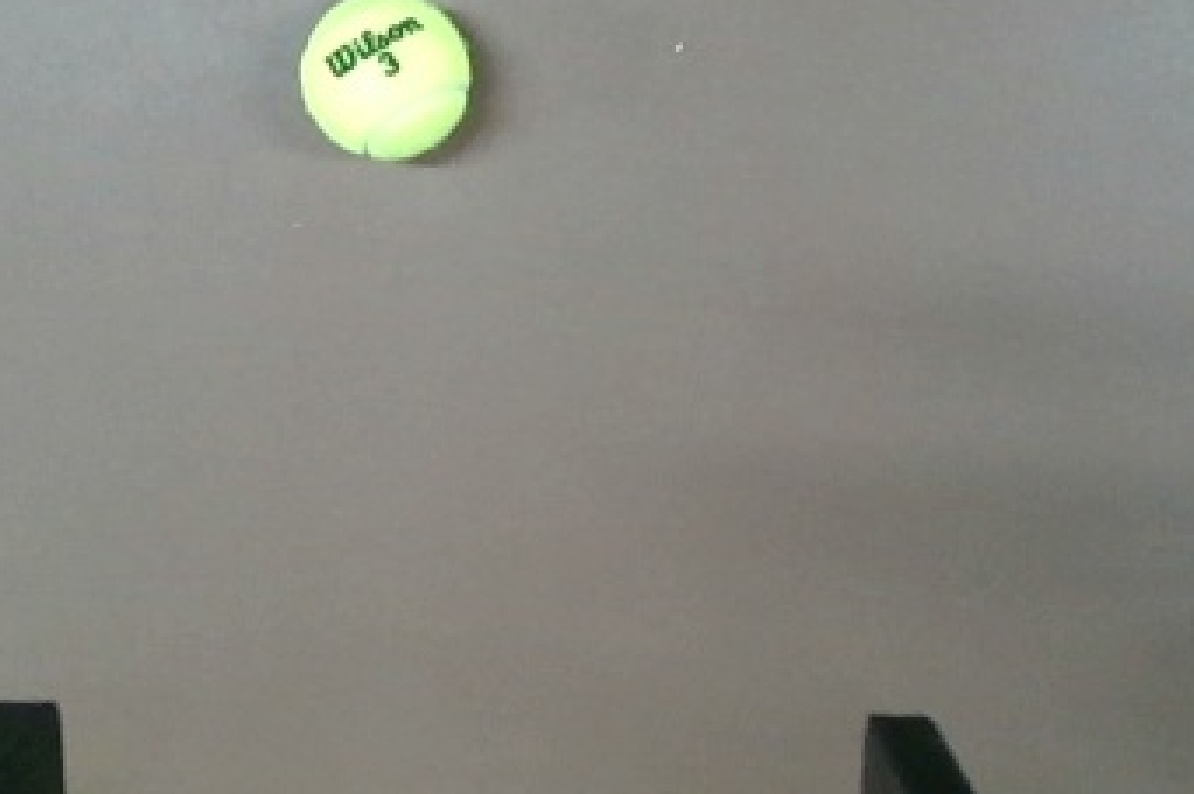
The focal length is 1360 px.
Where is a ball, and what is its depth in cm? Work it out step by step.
Position in the image: (386, 54)
Opposite edges: (302, 75), (470, 75)
Span in the image = 470 − 302 = 168 px
Physical span ≈ 6.7 cm
Depth = focal length × physical span / span in the image = 1360 × 6.7 / 168 = 54.2 cm
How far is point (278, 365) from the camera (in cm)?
61.0
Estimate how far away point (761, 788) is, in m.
0.623
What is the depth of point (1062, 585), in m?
0.605
